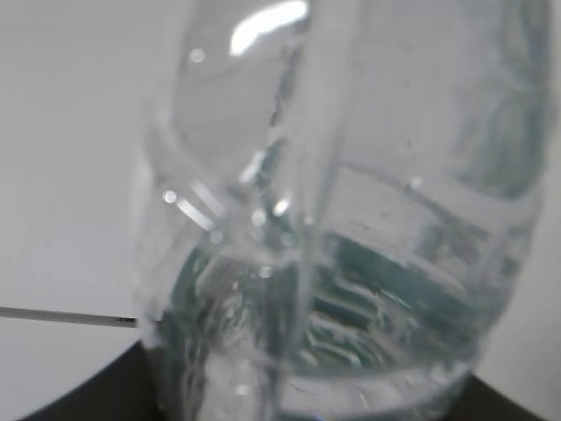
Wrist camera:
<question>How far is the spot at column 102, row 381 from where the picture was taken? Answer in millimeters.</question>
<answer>Approximately 76 millimeters.</answer>
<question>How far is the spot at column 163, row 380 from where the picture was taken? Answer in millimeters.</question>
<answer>Approximately 78 millimeters.</answer>
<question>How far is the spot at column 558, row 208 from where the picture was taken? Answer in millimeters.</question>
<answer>Approximately 257 millimeters.</answer>
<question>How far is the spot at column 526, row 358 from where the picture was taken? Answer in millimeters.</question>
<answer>Approximately 271 millimeters.</answer>
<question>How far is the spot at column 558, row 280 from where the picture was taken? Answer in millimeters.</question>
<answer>Approximately 252 millimeters.</answer>
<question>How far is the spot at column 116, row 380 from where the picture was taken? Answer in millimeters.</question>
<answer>Approximately 76 millimeters.</answer>
